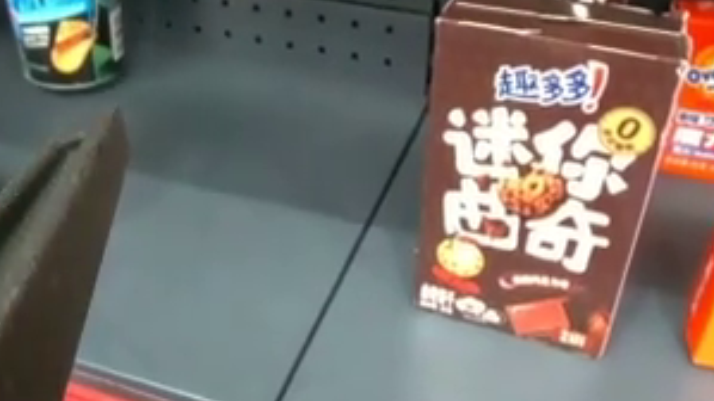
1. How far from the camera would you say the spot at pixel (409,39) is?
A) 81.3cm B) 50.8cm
B
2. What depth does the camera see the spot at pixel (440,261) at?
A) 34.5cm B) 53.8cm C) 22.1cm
A
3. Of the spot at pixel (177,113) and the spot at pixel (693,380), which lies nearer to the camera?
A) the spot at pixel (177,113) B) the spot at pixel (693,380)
B
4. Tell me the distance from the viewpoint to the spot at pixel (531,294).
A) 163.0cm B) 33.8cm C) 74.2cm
B
